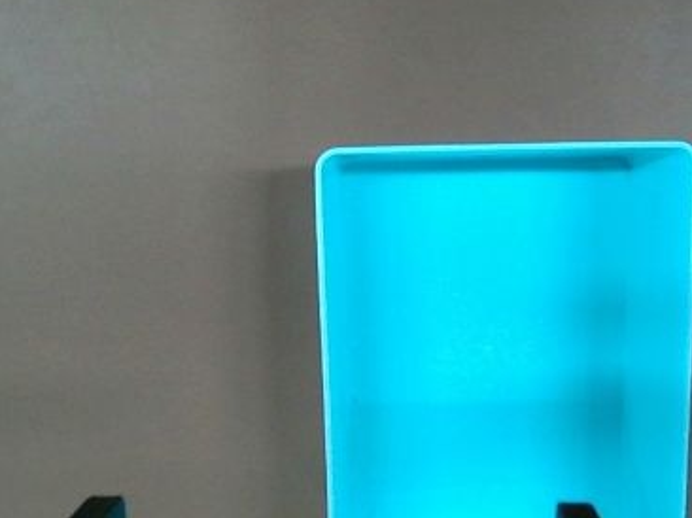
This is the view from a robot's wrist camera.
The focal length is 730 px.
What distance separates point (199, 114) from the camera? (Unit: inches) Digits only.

21.6

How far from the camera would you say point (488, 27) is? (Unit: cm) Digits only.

52.7

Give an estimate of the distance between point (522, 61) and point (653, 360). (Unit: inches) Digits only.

9.3

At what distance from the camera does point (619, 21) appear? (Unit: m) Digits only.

0.521

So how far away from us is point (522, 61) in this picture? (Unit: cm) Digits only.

52.9

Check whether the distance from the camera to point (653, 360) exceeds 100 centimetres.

nope

